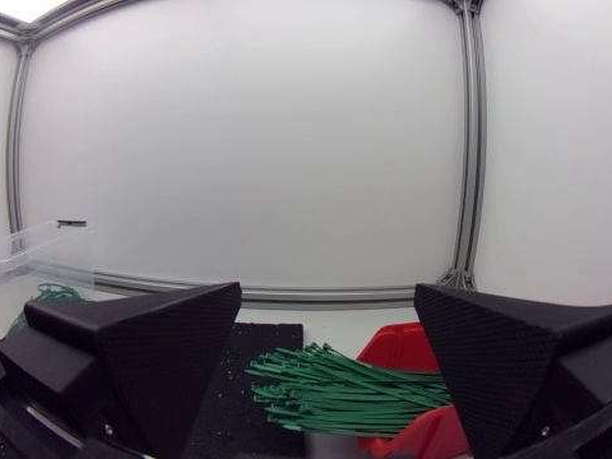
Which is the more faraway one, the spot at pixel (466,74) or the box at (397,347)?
The spot at pixel (466,74).
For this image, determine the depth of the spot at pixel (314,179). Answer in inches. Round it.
23 in.
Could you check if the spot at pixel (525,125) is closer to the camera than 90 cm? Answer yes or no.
Yes.
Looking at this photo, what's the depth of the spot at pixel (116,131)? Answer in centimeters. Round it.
57 cm.
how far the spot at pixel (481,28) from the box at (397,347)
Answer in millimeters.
682 mm.
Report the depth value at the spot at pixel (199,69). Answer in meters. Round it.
0.54 m.
